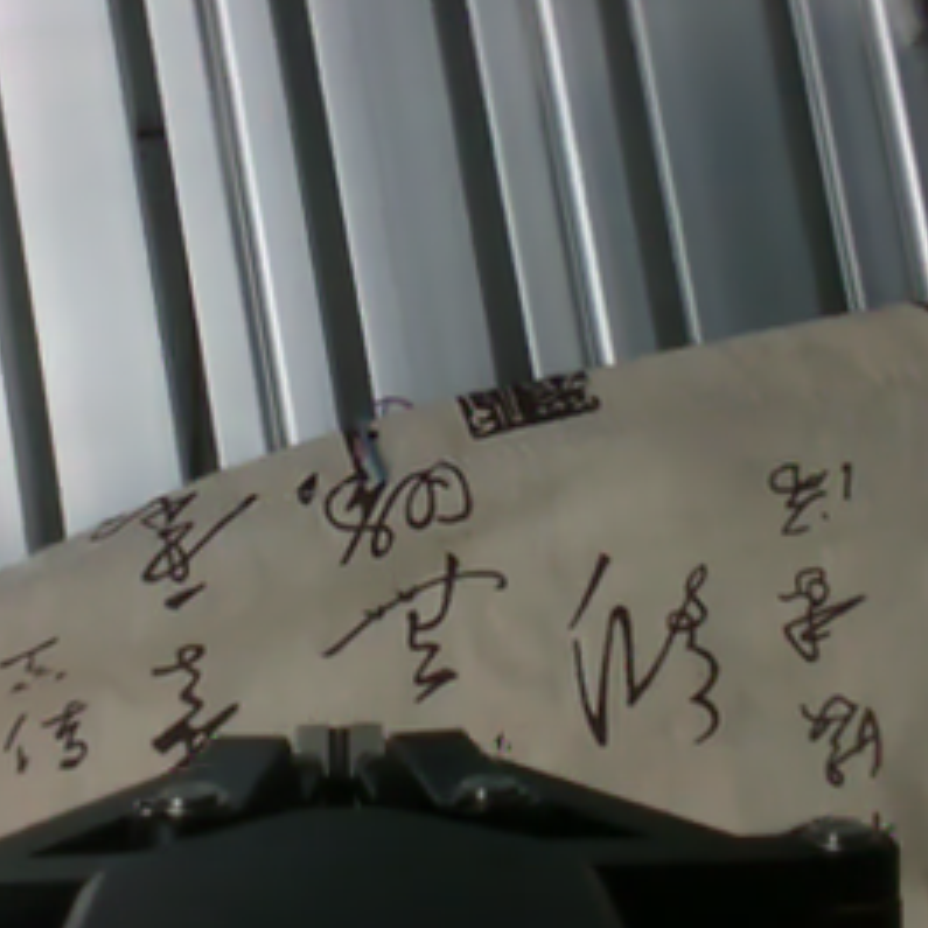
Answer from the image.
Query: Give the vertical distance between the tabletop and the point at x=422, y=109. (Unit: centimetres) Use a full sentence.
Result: Relative to the tabletop, the height of the point at x=422, y=109 is 0.0cm.
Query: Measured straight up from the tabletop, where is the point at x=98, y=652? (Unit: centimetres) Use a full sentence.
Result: Measured up from the tabletop, the point at x=98, y=652 is at 1.7cm.
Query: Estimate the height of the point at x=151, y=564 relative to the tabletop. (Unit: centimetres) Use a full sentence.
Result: Measured up from the tabletop, the point at x=151, y=564 is at 2.2cm.
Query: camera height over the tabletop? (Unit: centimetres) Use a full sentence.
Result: The camera is 37.5cm above the tabletop.
